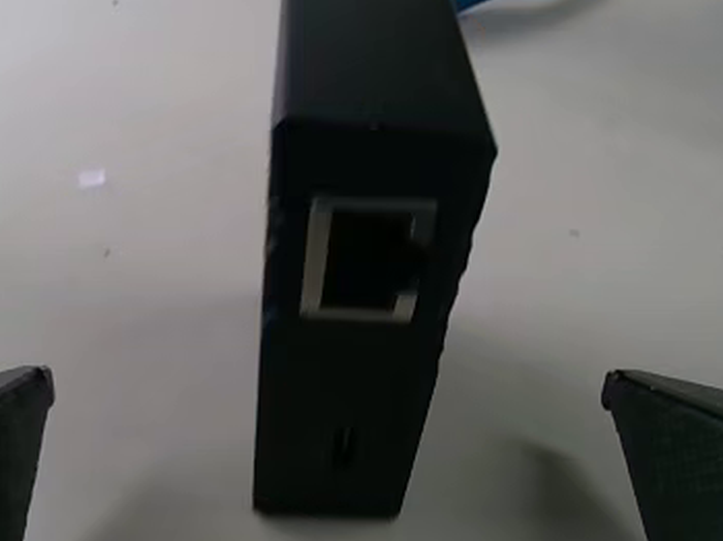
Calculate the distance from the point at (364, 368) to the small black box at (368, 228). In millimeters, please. 17 millimeters
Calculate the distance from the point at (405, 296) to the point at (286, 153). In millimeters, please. 20 millimeters
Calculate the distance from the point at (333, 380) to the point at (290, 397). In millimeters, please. 6 millimeters
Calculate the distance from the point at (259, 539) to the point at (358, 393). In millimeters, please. 28 millimeters
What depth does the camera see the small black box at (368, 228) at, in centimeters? 8.0 centimeters
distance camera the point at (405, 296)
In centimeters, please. 8.4 centimeters
